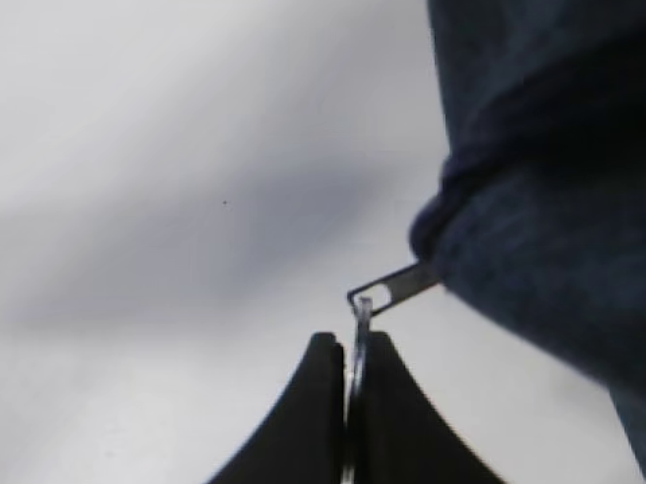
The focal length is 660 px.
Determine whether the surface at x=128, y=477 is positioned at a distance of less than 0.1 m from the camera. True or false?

False

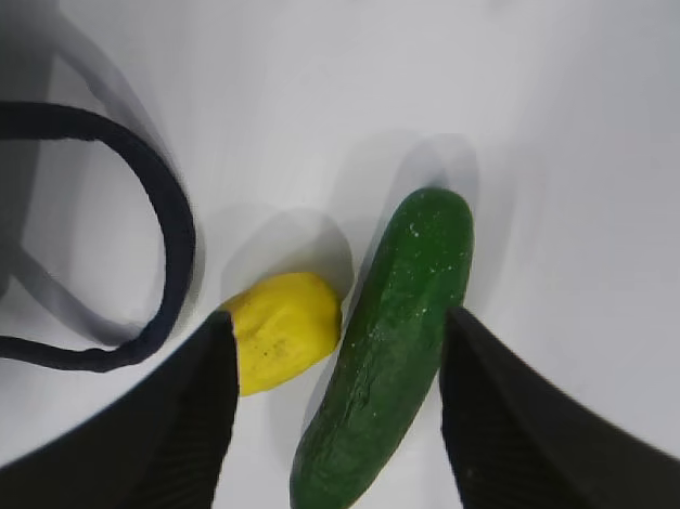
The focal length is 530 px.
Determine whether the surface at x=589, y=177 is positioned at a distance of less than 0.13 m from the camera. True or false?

False

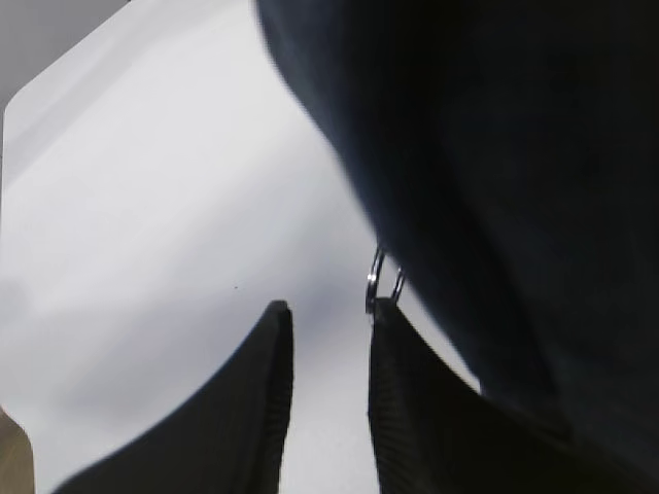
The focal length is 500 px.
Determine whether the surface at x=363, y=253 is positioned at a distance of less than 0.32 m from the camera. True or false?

True

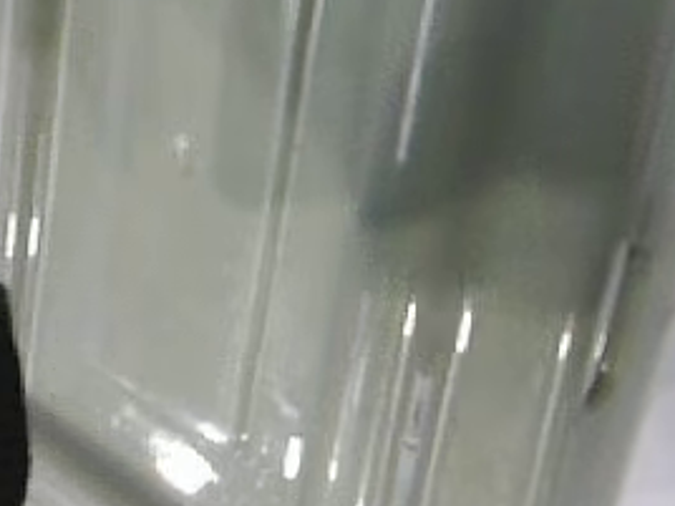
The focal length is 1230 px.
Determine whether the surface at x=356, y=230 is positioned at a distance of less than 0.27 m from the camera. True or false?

True

